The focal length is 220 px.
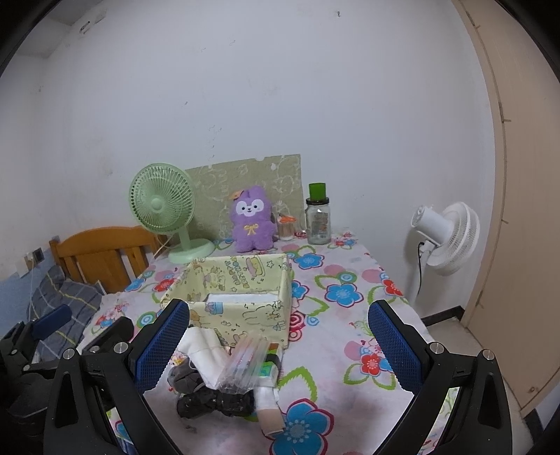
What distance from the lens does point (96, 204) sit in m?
0.735

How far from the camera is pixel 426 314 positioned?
1.012 metres

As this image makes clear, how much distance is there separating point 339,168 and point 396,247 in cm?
42.2

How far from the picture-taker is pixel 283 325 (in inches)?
11.35

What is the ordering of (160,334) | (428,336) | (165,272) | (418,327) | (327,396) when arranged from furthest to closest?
(165,272)
(418,327)
(428,336)
(327,396)
(160,334)

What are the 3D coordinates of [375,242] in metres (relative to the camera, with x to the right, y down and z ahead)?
(0.396, 0.011, 0.821)

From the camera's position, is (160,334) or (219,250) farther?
(219,250)

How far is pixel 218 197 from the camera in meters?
0.757

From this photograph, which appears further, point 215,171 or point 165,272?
point 215,171

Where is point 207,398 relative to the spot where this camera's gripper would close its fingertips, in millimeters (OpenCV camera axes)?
(-86, 152, 65)

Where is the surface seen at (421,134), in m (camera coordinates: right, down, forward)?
(0.580, -0.424, 0.654)

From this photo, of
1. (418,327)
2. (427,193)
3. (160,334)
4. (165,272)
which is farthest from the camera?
(427,193)

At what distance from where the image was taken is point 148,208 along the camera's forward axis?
527 millimetres

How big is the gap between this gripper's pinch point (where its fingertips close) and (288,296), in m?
0.231

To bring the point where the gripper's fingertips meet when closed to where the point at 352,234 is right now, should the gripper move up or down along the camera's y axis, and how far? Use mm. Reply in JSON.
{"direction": "up", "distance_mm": 55}

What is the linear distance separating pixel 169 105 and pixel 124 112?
0.227 meters

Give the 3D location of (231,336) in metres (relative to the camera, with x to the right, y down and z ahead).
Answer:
(-0.071, 0.150, 0.303)

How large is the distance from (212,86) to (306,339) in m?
0.809

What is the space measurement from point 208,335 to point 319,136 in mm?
683

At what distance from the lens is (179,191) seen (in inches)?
21.01

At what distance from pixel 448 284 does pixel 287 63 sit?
1.337 metres

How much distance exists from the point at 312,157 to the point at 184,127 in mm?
478

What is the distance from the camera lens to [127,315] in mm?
397

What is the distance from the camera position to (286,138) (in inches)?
26.86

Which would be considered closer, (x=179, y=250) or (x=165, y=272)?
(x=165, y=272)

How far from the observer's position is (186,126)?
654 millimetres

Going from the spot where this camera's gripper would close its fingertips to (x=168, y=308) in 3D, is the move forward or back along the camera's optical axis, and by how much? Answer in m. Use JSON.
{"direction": "back", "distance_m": 0.037}
